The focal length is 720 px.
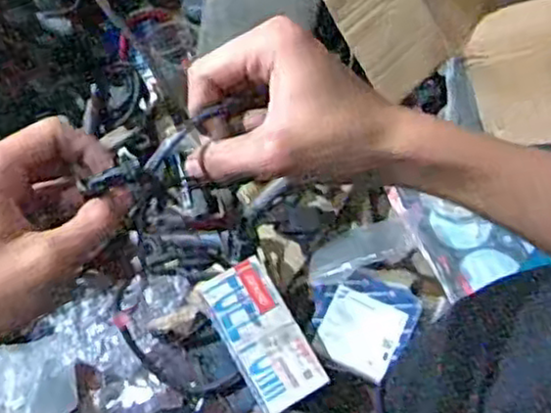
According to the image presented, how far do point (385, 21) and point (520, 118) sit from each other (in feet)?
0.588

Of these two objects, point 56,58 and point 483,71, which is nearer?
point 483,71

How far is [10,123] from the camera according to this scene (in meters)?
0.834

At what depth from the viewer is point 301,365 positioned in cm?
74.2

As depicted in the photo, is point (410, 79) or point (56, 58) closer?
point (410, 79)

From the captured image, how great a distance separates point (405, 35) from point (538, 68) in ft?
0.456

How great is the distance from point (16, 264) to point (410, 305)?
0.570m

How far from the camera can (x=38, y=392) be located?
2.439 feet

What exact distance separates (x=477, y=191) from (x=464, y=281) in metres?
0.494

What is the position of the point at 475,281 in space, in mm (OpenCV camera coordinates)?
(230, 86, 832)

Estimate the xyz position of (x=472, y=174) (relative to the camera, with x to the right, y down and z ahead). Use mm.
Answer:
(98, -16, 360)

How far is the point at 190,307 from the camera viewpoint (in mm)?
839

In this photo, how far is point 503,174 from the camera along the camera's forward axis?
1.183 feet

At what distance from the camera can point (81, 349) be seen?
32.21 inches

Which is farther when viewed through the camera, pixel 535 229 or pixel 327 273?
pixel 327 273

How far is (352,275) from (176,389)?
0.780 ft

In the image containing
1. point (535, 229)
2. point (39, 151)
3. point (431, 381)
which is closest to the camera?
point (39, 151)

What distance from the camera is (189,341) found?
830 mm

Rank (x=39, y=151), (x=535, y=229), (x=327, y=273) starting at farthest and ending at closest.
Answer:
(x=327, y=273) → (x=535, y=229) → (x=39, y=151)

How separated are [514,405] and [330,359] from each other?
266mm

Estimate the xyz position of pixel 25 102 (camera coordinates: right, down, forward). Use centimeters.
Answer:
(-29.9, -12.5, 85.1)

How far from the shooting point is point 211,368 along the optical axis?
81.8 cm

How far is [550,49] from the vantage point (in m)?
0.726
